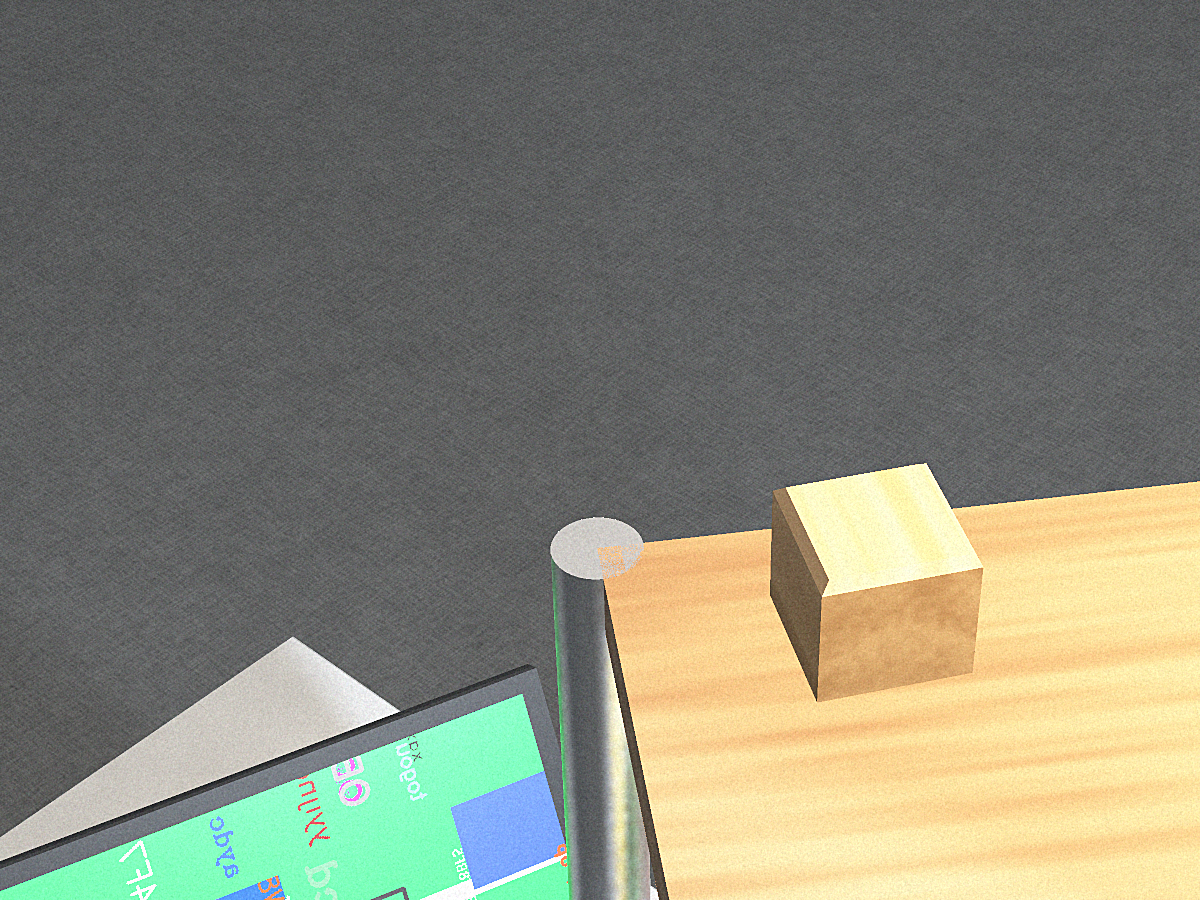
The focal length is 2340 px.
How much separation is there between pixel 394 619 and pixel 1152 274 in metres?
0.976

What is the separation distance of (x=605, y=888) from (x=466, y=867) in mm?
559

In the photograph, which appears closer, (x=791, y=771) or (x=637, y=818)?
(x=791, y=771)

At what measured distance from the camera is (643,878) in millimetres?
402

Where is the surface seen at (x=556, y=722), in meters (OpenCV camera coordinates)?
(-0.039, 0.245, 2.100)

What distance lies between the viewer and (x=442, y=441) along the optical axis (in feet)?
7.933

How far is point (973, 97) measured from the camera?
115.09 inches

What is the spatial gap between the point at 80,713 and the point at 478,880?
1251 millimetres

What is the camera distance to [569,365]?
2.513m

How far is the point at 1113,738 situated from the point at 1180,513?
0.051 meters

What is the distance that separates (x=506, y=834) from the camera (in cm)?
95.3

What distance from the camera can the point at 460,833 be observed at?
0.945 m

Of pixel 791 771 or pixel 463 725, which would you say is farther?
pixel 463 725

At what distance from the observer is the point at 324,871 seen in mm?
925

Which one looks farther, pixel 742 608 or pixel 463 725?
pixel 463 725

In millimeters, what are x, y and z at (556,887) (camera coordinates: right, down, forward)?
(-18, 180, 963)

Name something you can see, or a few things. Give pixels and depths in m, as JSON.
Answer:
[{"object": "cube", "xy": [874, 581], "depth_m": 0.319}]

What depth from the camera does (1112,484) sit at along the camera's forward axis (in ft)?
7.665
